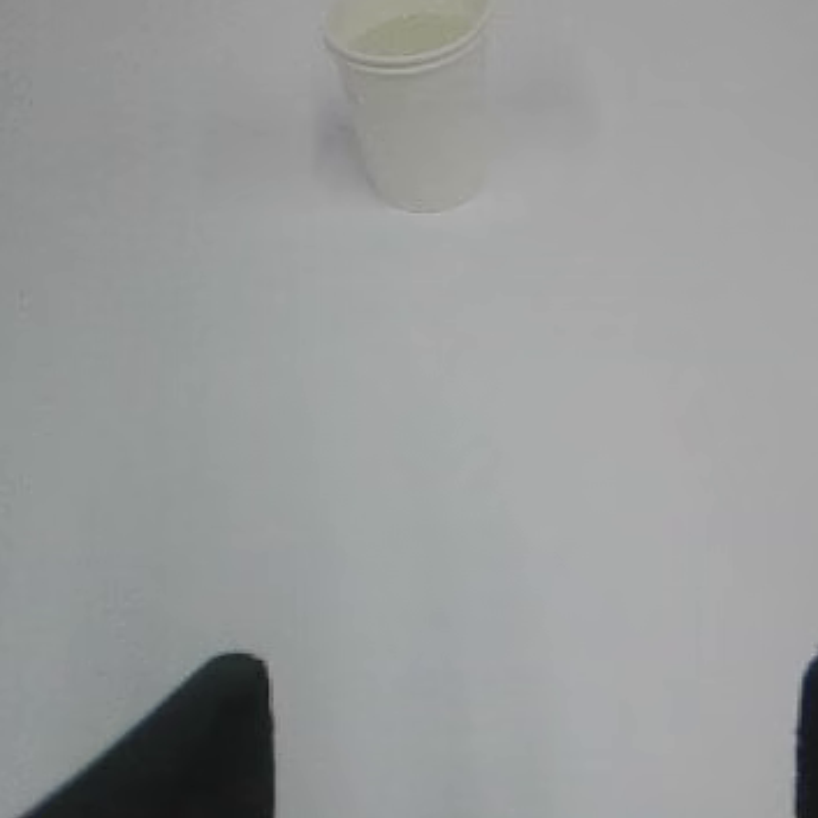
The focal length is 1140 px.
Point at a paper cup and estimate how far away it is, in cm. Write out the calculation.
Position in the image: (404, 33)
Edges: (346, 85), (483, 85)
Apparent span = 483 - 346 = 137 px
Real span ≈ 5.7 cm
Distance = focal length * real span / apparent span = 1140 * 5.7 / 137 = 47.4 cm
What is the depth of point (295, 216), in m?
0.522
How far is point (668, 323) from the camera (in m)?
0.475
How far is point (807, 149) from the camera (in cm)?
54.1
